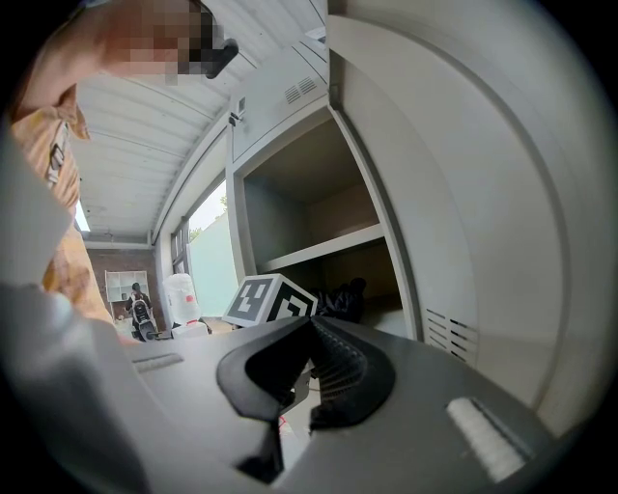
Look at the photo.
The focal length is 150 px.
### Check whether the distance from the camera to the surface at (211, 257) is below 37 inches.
no

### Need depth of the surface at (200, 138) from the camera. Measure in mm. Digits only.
1185

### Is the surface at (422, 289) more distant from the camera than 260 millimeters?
no

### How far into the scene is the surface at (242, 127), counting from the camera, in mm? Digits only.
279

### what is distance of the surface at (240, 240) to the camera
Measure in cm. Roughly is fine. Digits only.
26

